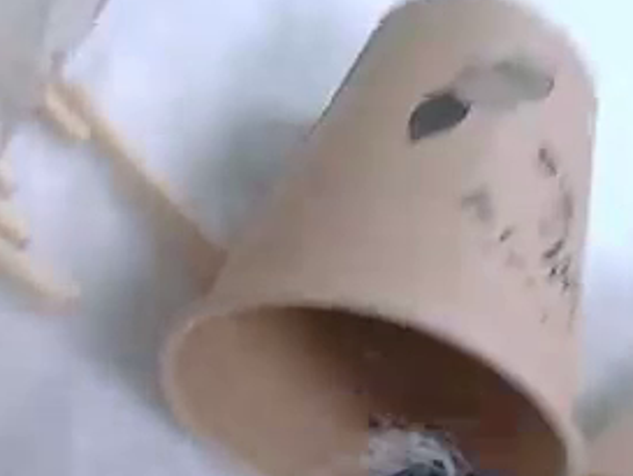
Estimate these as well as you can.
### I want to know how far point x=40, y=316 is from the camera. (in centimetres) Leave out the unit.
21.8

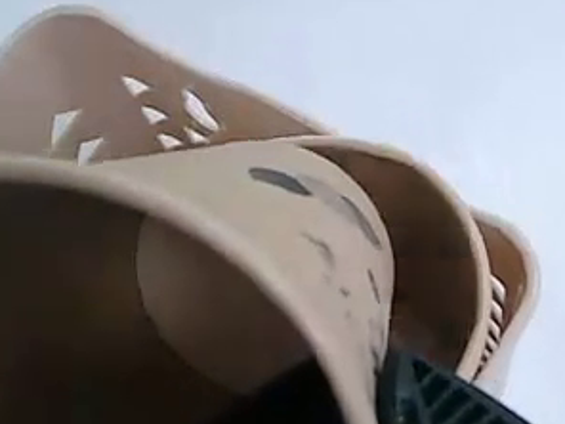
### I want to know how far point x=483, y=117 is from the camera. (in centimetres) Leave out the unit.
37.8

